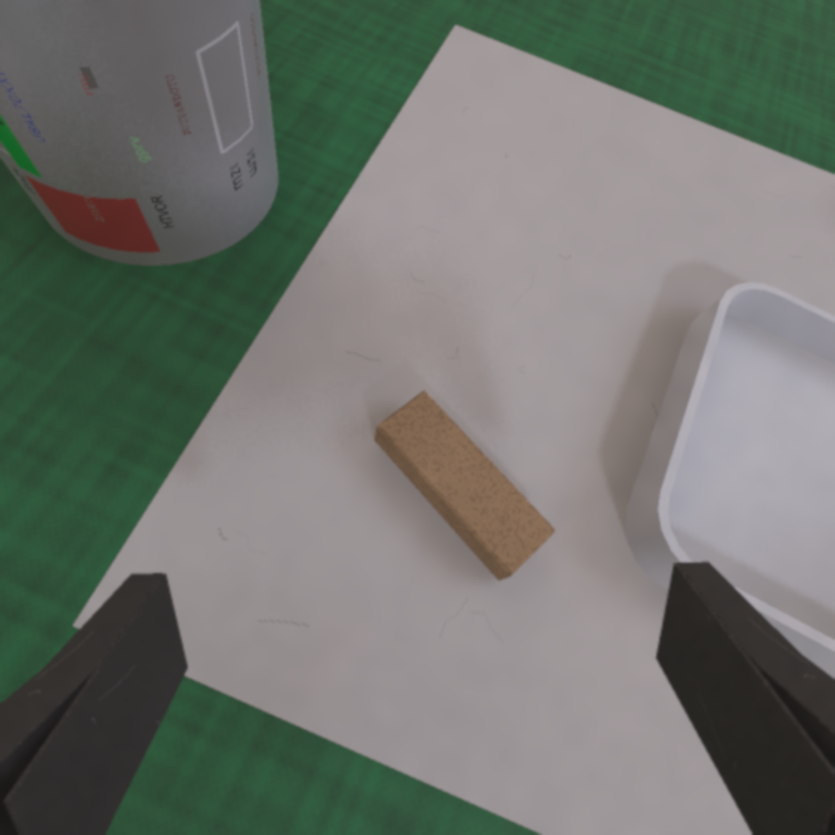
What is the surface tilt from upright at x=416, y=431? Approx. 90°.
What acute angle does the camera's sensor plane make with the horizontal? Approx. 24°.
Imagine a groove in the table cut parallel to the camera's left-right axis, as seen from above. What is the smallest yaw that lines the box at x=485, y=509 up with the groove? Approx. 48°.
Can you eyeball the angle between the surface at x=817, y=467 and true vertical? Approx. 90°.
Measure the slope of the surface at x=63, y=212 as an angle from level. Approx. 88°.
